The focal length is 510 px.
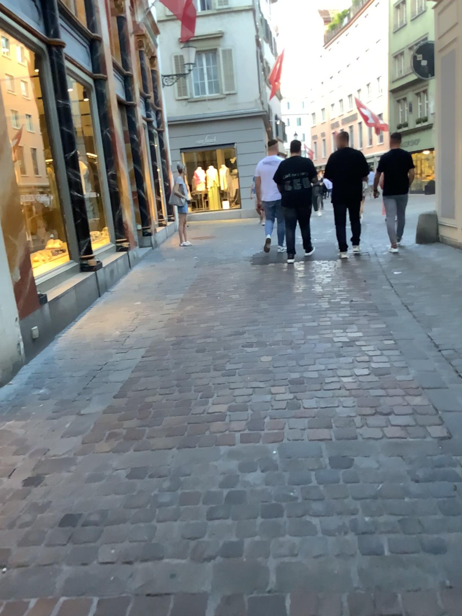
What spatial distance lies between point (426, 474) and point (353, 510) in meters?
0.39

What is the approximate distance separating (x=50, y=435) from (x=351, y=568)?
5.98 feet

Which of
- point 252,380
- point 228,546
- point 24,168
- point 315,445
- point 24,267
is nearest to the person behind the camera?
point 228,546

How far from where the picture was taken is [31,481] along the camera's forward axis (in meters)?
2.39

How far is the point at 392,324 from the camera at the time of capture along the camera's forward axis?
161 inches

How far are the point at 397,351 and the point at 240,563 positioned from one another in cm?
219

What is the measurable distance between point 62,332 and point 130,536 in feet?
10.9

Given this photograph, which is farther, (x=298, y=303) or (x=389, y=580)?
(x=298, y=303)

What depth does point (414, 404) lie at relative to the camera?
2730mm

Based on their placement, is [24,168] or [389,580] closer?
[389,580]

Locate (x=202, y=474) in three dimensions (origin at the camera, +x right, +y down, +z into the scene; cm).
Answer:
(-12, 77, 227)

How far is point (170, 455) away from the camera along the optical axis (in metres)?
2.46

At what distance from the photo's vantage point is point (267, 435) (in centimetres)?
255

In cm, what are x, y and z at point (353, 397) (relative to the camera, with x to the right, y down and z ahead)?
(70, 54, 288)

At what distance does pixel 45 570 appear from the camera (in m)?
1.80

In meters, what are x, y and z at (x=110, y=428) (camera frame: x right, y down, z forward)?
(-0.66, 0.70, 2.82)

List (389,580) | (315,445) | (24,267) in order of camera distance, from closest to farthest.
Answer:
(389,580)
(315,445)
(24,267)

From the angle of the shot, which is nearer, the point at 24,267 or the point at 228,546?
the point at 228,546

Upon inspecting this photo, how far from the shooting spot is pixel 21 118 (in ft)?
14.6

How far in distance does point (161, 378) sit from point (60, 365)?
3.22 feet

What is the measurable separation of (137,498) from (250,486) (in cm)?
48

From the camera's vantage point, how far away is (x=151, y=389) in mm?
3307

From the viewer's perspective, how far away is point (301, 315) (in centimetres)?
460
